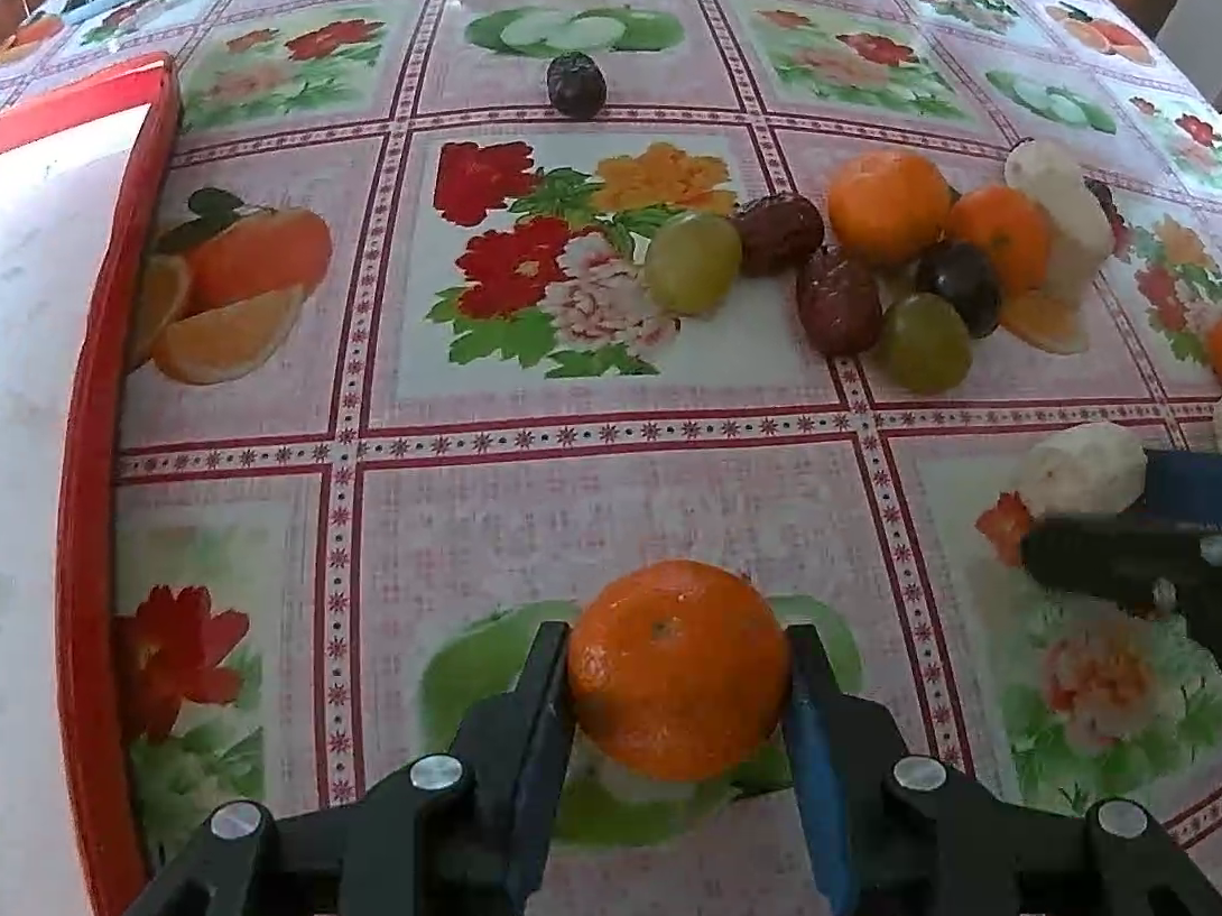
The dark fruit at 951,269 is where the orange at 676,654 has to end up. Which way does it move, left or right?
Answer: Right.
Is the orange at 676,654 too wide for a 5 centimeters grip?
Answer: No.
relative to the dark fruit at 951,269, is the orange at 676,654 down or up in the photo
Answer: Down.
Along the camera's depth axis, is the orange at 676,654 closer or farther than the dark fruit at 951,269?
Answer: Closer.
